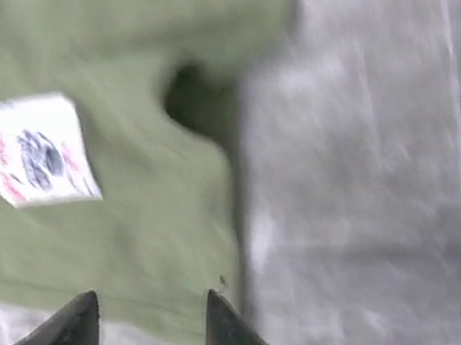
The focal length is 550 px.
Input: The small white label at 41,150 right of the gripper?
Output: Nope
Input: Would moving the gripper 200 millimeters in its pointing direction leave it still before the small white label at 41,150?
Output: Nope
